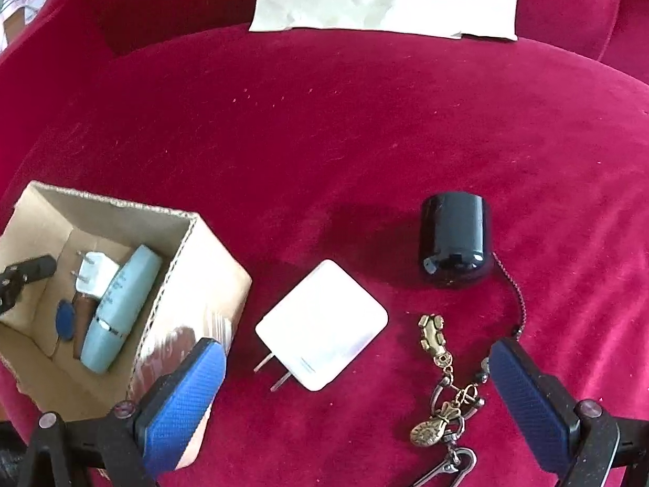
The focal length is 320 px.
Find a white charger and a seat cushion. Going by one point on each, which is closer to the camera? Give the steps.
White charger: at (328, 317), depth ≈ 14.2 cm
Seat cushion: at (308, 144), depth ≈ 21.5 cm
Depths: 14.2 < 21.5
Closer to the camera: white charger
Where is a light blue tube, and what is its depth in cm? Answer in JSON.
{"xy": [130, 286], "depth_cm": 15.4}
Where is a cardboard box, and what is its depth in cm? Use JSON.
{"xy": [200, 291], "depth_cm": 12.6}
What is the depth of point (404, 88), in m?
0.234
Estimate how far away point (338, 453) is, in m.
0.134
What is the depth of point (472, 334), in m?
0.154
